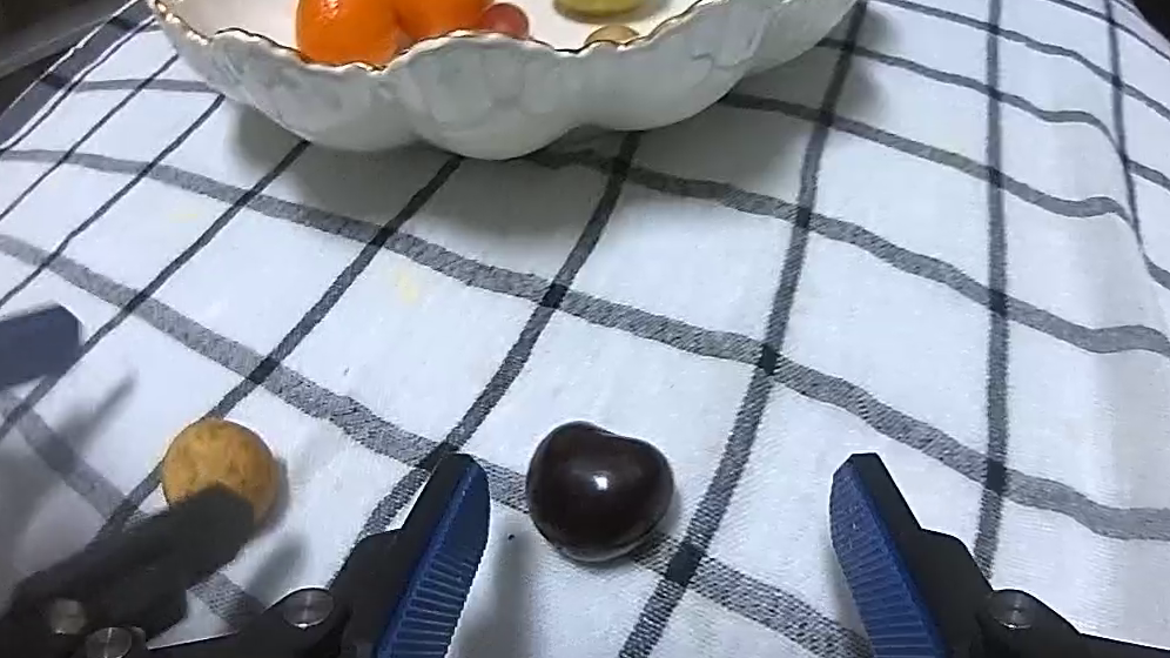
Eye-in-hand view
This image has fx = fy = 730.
- If the image were mistakenly rotated a full 360 degrees, which side of centre would the small tan round fruit near (219, 462) land on, left or right?
- left
- After turning the printed photo 180 degrees, which side of the small tan round fruit near (219, 462) is the dark cherry-like fruit near (597, 491) on, right or left?
- left
- From the point of view of a person staring straight into this camera, is the checked cloth near (883, 284) toward their right or left?
- left
